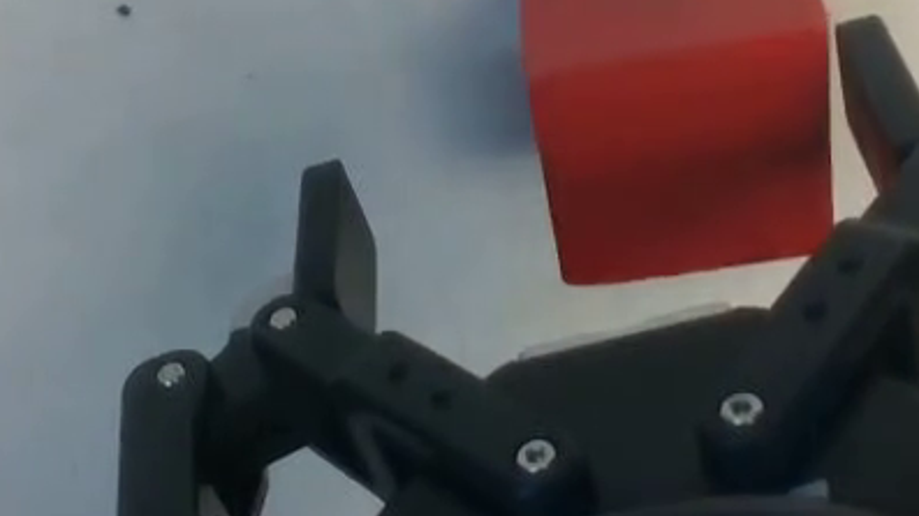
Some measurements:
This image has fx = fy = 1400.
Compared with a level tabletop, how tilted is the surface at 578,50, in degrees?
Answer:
88
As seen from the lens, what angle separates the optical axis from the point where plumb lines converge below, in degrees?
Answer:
38
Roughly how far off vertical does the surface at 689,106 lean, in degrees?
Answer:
88
